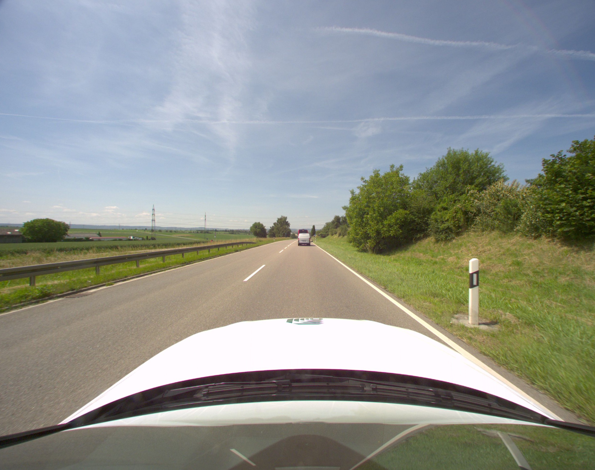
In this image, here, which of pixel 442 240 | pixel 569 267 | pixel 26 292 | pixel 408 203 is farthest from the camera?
pixel 408 203

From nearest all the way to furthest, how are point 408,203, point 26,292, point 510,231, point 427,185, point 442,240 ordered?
1. point 26,292
2. point 510,231
3. point 442,240
4. point 408,203
5. point 427,185

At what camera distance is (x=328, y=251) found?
801 inches

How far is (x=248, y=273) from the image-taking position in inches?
351

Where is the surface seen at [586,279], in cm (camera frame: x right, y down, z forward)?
(734, 116, 574)

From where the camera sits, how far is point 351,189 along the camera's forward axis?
21249mm

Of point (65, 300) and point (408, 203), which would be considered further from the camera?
point (408, 203)

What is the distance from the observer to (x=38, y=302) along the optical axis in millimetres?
5287

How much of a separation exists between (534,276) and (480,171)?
46.0ft

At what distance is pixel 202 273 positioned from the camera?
9.27m

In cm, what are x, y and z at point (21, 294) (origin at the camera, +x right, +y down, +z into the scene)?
(-655, 141, 521)

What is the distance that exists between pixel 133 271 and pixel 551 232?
625 inches

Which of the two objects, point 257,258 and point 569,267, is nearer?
point 569,267

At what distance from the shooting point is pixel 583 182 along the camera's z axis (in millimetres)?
6966

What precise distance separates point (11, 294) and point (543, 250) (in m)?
15.5

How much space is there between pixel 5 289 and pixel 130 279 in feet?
9.17

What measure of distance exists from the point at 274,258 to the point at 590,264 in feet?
43.3

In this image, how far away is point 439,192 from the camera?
18.3 m

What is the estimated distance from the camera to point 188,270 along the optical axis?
992 cm

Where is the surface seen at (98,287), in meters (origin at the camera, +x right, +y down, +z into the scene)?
(-6.27, 1.64, 6.86)

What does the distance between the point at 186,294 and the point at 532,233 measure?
12426mm

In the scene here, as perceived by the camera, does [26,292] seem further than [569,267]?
No

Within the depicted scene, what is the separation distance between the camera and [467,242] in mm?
11666
